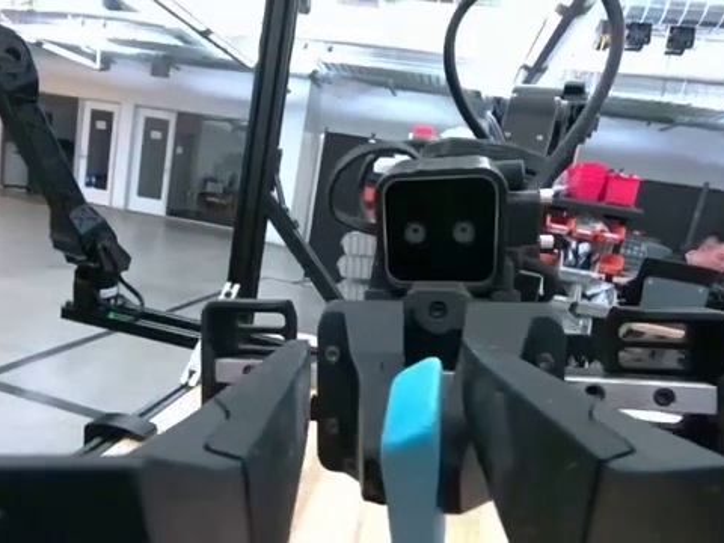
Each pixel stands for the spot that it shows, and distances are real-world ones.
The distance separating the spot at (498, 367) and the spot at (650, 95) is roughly 197.1in.
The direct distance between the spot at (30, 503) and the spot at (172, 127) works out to 207.4in.
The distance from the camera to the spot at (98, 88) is 184.9in.
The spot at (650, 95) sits 166.0in from the camera.
